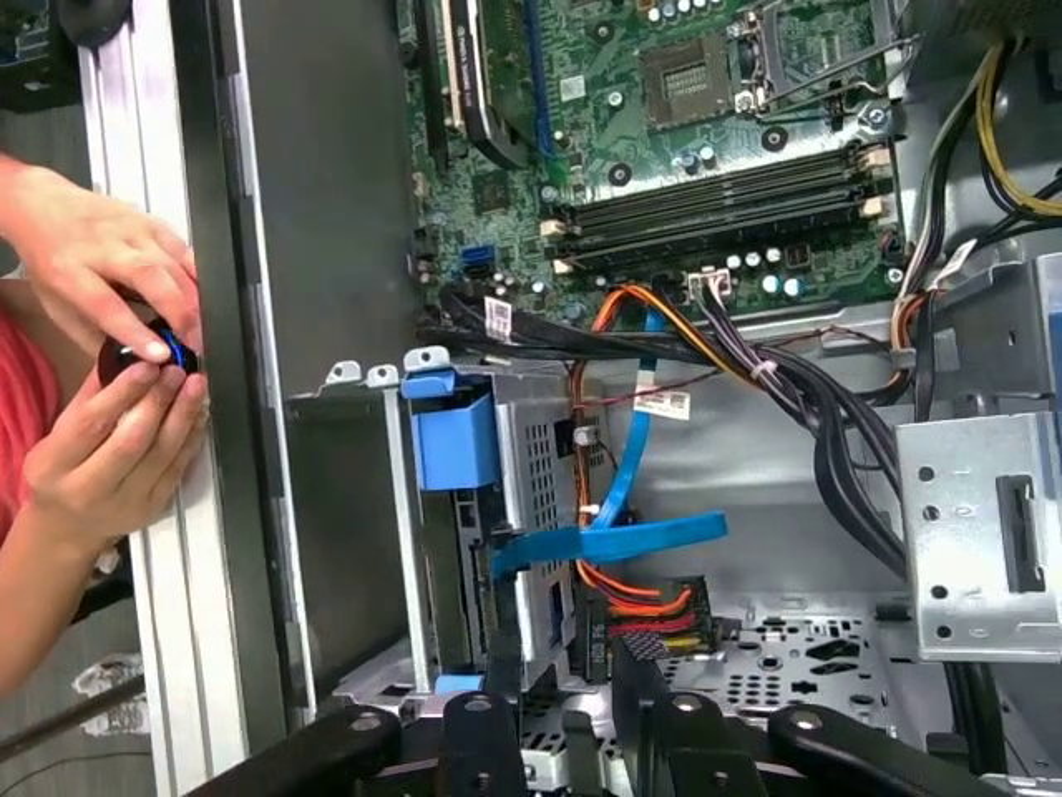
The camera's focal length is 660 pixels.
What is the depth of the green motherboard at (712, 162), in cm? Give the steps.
Physical size ~ 24.7 cm
Edges: (414, 162), (890, 162)
Size in the image = 890 - 414 = 476 px
Depth = focal length * physical size / size in the image = 660 * 24.7 / 476 = 34.2 cm
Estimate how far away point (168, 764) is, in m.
0.498
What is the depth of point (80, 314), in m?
0.437
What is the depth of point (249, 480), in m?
0.232
